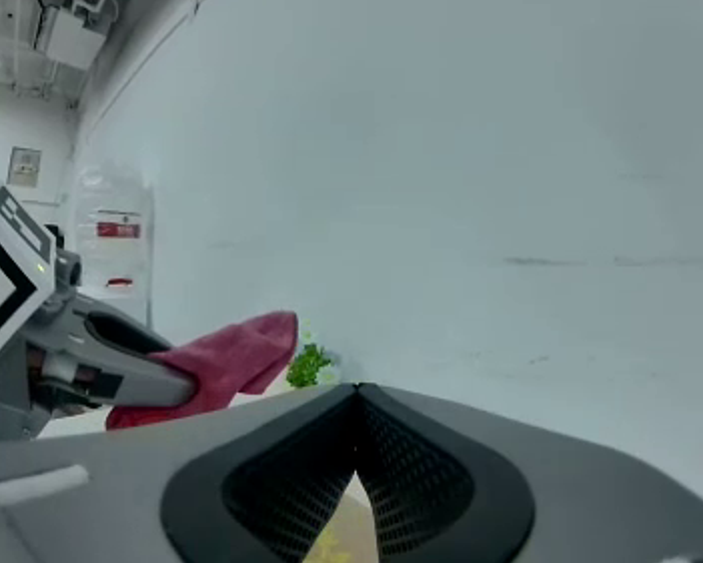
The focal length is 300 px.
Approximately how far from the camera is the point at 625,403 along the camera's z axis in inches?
11.98

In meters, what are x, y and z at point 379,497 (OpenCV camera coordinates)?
(0.009, 0.077, 0.097)

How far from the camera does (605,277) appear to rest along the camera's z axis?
0.32 meters

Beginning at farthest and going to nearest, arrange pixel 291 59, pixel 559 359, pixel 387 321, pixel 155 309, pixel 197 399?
pixel 155 309, pixel 291 59, pixel 387 321, pixel 559 359, pixel 197 399

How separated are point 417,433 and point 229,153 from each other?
860 mm

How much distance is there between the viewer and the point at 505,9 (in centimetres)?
33.6

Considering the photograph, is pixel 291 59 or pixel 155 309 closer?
pixel 291 59

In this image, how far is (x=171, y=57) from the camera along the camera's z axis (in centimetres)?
108.5

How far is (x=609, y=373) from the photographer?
1.042 feet

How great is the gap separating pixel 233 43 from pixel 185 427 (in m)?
1.12

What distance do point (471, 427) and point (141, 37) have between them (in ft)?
9.02

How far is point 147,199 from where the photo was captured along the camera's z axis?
108.9 cm

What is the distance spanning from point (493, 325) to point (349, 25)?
65.7 centimetres

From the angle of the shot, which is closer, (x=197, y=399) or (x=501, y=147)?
(x=197, y=399)

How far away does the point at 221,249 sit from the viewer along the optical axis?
781 millimetres

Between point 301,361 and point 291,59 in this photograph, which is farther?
point 291,59

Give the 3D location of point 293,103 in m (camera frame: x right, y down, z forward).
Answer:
(-0.137, -0.404, 0.611)

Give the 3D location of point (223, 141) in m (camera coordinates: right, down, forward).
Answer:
(-0.377, -0.397, 0.779)

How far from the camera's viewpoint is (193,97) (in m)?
0.91

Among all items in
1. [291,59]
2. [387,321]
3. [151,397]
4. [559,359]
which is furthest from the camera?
[291,59]

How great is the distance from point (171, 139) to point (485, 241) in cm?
119.4

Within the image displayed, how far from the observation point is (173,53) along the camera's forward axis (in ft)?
3.54

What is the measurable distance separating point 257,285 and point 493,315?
0.51 metres
